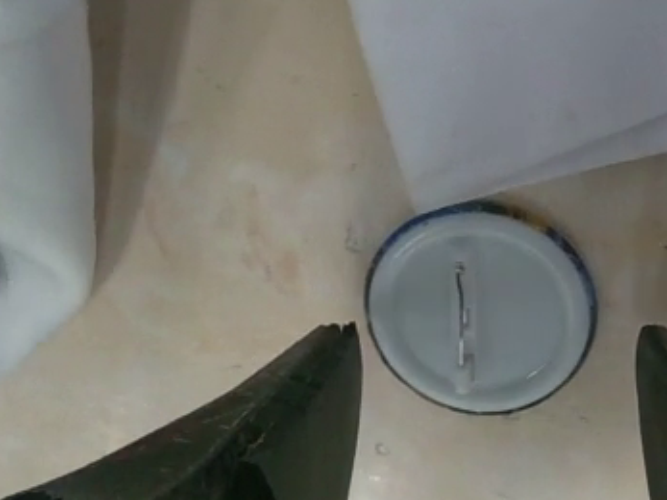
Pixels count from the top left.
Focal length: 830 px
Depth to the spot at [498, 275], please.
About 15.1 cm from the camera.
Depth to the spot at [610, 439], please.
About 15.8 cm from the camera.
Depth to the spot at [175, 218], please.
About 16.8 cm from the camera.
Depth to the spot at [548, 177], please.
About 13.6 cm from the camera.
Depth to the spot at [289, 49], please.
About 14.8 cm from the camera.
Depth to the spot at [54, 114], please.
About 13.6 cm from the camera.
